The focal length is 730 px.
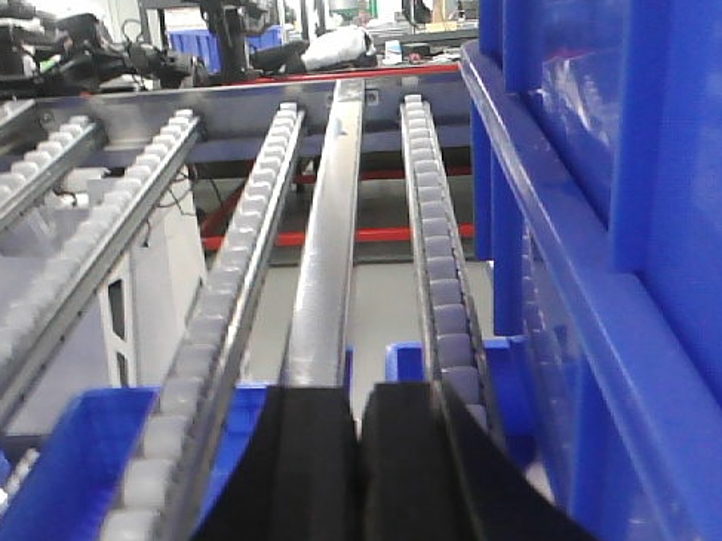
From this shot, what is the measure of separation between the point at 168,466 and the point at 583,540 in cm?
35.7

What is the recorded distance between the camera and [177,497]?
1.267 ft

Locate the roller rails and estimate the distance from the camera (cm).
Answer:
[232,274], 59.1 cm

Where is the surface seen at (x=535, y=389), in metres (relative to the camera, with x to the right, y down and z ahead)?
(0.118, 0.080, 0.506)

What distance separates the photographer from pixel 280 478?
9.5 centimetres

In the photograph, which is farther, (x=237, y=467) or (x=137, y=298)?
(x=137, y=298)

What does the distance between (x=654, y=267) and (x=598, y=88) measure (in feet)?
0.293

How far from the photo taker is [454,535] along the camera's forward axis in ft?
0.279

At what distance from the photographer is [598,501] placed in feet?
0.943

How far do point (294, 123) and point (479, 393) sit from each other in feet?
1.822

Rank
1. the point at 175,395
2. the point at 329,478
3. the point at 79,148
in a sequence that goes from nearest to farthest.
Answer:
the point at 329,478, the point at 175,395, the point at 79,148

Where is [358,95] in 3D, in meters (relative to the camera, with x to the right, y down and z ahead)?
(-0.004, -0.217, 0.907)

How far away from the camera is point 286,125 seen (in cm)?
90.4

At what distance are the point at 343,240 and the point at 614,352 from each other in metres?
0.360

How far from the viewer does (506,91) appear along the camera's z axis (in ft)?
1.280

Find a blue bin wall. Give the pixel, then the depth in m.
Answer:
(647, 200), 0.196 m

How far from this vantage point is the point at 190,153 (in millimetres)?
991

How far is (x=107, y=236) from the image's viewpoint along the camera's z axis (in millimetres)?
674

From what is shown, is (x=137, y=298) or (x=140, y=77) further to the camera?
(x=137, y=298)
